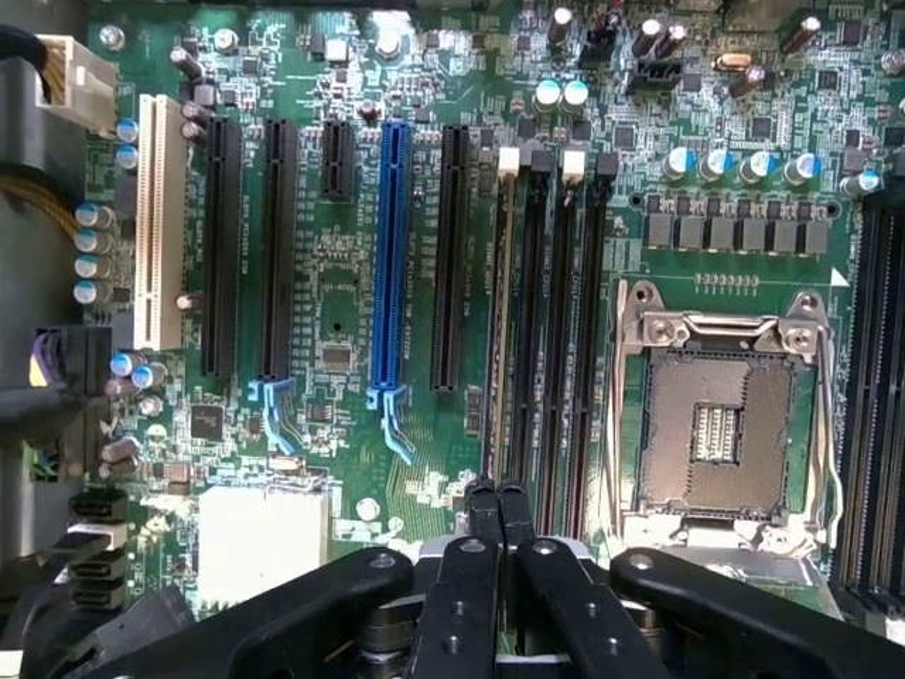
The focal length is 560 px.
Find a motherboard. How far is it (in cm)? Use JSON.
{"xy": [406, 255], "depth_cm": 19.6}
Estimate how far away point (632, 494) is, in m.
0.194
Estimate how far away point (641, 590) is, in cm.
9.8
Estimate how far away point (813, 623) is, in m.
0.082
